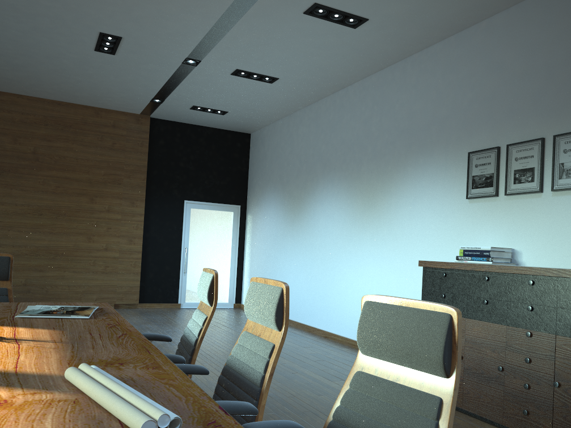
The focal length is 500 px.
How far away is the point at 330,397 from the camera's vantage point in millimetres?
4321

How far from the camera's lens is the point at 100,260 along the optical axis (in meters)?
9.24

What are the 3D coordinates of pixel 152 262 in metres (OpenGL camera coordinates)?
(-2.58, -0.94, -9.75)

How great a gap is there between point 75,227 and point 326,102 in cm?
498

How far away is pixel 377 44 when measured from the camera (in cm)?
595

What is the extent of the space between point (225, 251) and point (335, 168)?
3.79 metres

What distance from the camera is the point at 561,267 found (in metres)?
4.19

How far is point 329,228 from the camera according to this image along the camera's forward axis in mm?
7593

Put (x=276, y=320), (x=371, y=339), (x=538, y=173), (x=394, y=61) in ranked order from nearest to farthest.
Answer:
(x=371, y=339) → (x=276, y=320) → (x=538, y=173) → (x=394, y=61)

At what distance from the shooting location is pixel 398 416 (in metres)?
1.46

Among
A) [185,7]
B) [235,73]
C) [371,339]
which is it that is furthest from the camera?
[235,73]

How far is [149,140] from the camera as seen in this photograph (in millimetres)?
9832

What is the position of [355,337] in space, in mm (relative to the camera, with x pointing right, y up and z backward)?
(952, -1674, -6734)

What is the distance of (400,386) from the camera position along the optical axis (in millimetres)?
1513

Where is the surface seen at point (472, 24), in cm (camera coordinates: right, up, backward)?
(194, 197, -533)

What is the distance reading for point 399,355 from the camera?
60.2 inches

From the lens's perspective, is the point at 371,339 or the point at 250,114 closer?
the point at 371,339

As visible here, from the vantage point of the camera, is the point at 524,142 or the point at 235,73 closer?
the point at 524,142

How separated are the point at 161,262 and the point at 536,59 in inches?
291

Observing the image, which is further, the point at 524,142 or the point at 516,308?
the point at 524,142

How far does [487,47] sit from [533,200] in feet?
5.57

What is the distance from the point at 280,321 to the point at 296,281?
636 cm

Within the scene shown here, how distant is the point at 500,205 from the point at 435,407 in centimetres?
384
